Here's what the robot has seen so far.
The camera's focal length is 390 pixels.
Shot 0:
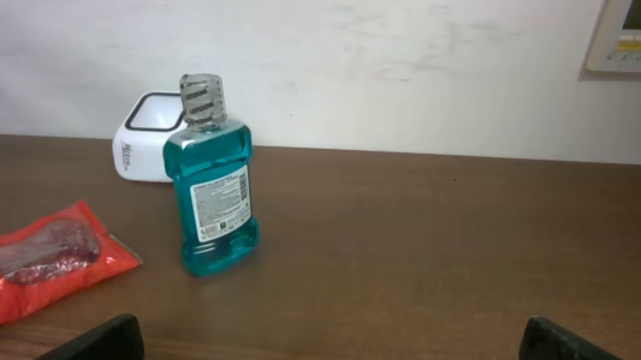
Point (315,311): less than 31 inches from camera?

Yep.

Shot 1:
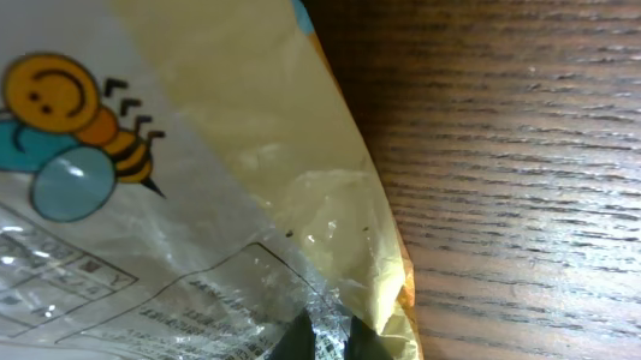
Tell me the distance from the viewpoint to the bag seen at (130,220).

2.7 inches.

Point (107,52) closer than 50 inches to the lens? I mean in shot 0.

Yep.

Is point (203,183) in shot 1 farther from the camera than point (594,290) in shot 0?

Nope.

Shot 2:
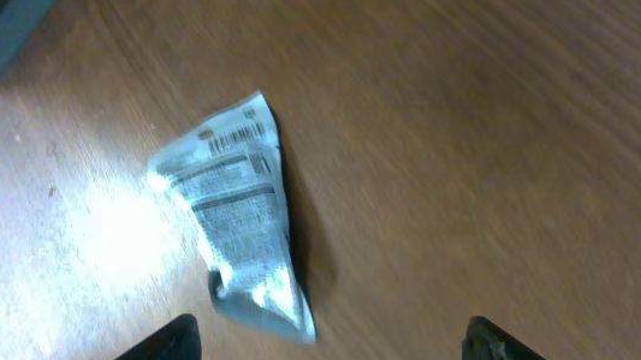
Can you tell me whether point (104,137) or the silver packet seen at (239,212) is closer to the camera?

The silver packet seen at (239,212).

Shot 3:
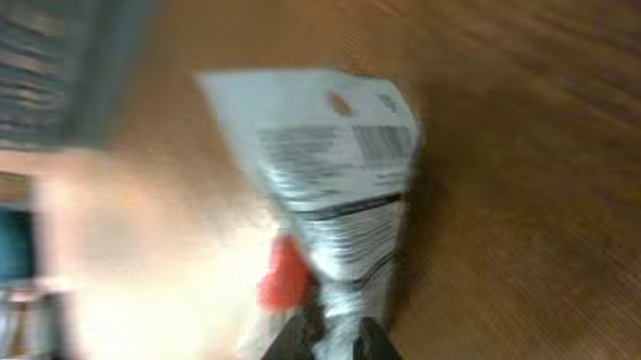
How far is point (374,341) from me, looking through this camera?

3.0 inches.

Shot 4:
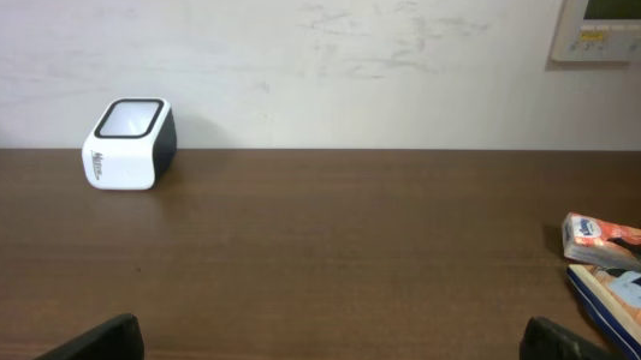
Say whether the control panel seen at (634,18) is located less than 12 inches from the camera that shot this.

Nope.

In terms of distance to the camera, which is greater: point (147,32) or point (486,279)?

Point (147,32).

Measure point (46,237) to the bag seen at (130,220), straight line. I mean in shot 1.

0.5 inches.

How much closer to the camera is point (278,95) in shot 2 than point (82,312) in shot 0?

3.2 inches.

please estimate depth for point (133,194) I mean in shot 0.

19.3 inches.

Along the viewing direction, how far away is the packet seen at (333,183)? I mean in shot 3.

4.5 inches.

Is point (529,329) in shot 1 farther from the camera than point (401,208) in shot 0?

Nope.

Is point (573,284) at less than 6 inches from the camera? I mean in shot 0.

Nope.

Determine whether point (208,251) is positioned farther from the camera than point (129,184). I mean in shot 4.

Nope.

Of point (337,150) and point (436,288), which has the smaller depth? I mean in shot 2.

Point (436,288).

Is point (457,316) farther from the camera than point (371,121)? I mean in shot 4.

Nope.

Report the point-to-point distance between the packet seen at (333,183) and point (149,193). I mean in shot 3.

9.5 inches.

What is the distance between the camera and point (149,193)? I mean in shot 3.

12.3 inches.

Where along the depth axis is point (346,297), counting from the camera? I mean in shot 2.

7.7 inches.

